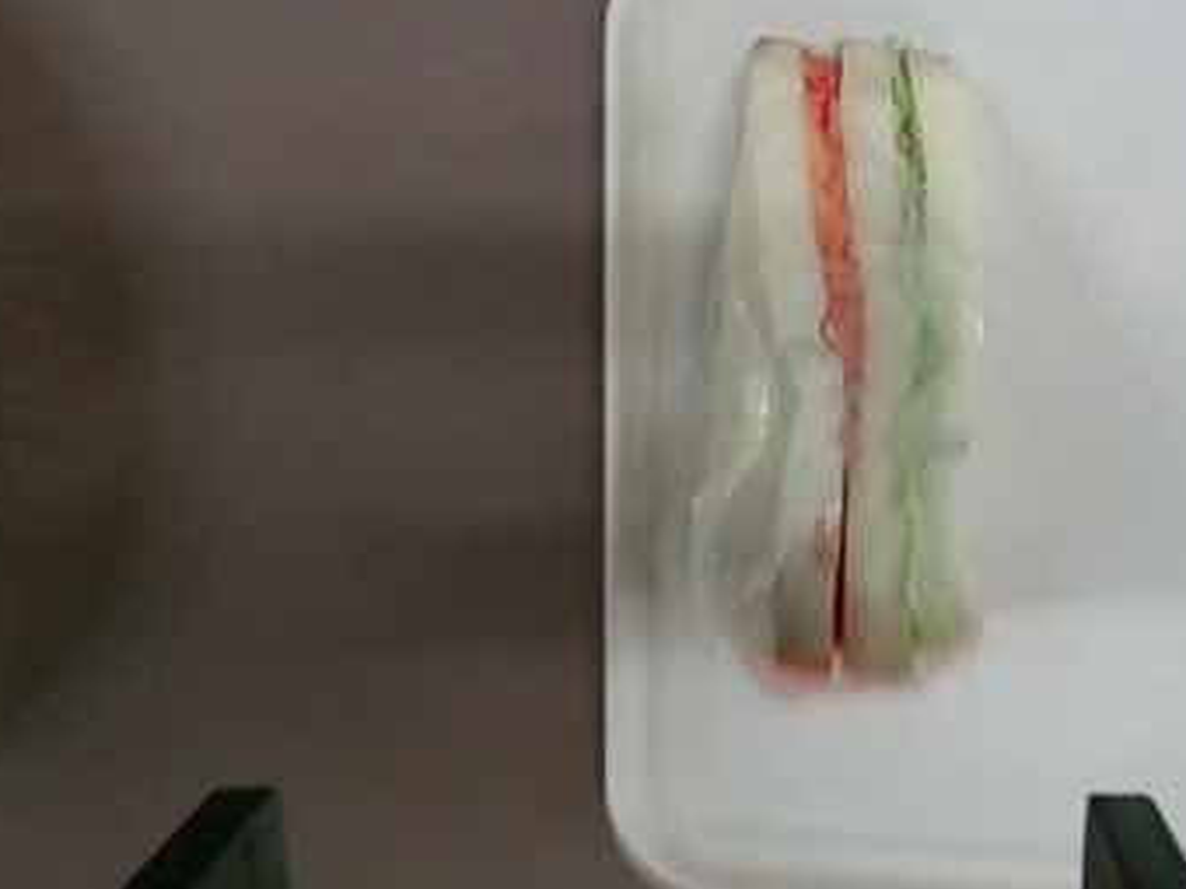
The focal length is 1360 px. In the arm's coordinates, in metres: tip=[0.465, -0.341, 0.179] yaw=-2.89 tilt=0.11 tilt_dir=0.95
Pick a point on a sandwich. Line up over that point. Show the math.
Sandwich: at (851, 362)
Going straight down, the gripper lands at: (778, 506)
Error right in the picture ≈ 0.014 m
Error up in the picture ≈ 0.027 m
Picture right, in the arm's axes = (cos(yaw), sin(yaw)) = (cos(-2.89), sin(-2.89)) = (-0.969, -0.249)
Picture up, in the arm's axes = (-sin(yaw), cos(yaw)) = (0.249, -0.969)
Move = error right × picture right + error up × picture up = 0.014 × (-0.969, -0.249) + 0.027 × (0.249, -0.969) = (-0.007, -0.030) m
New position = tip + move = (0.465, -0.341) + (-0.007, -0.030) = (0.458, -0.371) m
Length of the move = √((-0.007)² + (-0.030)²) = 0.031 m
Already lined up (within 0.02 m)? 0.031 ≥ 0.02, so no
